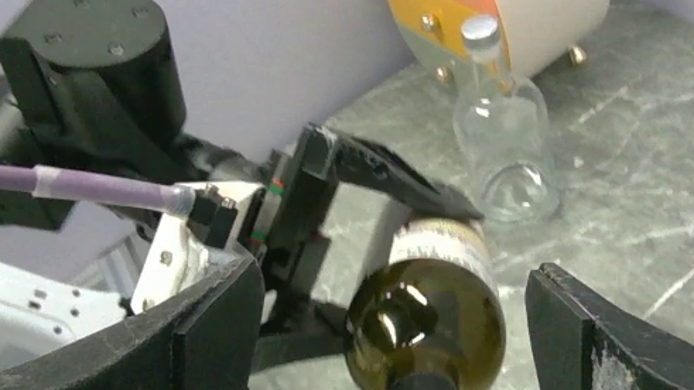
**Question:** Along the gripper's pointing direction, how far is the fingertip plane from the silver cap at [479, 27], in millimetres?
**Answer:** Approx. 363mm.

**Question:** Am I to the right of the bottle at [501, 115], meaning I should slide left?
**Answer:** No

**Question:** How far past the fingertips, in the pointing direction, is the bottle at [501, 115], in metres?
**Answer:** 0.349m.

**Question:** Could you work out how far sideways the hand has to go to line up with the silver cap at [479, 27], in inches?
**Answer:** Looks like 2.2in right.

